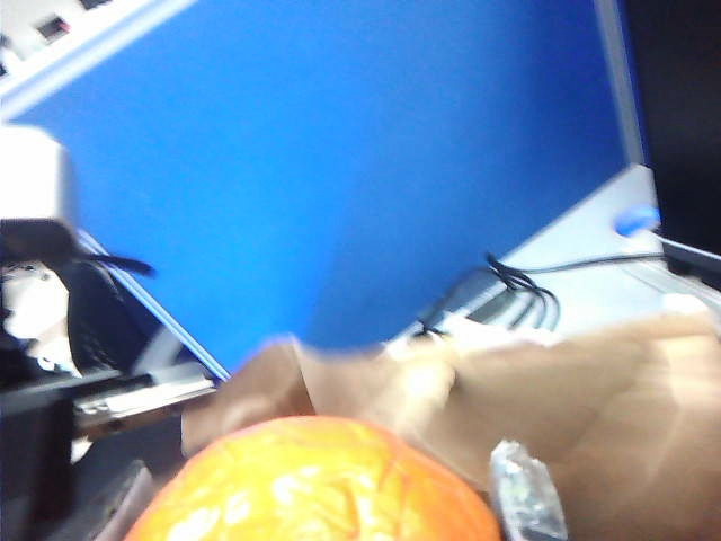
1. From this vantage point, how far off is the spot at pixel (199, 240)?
Approximately 20.3 inches
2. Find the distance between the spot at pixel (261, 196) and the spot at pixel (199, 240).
Approximately 3.0 inches
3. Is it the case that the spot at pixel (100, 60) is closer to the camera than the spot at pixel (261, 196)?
Yes
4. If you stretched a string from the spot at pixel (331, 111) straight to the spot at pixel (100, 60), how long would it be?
Approximately 8.1 inches
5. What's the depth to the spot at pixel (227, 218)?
Approximately 20.4 inches
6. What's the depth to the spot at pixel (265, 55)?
Approximately 18.5 inches
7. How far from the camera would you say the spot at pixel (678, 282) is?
Approximately 20.7 inches
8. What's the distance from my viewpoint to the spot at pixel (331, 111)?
Approximately 20.3 inches
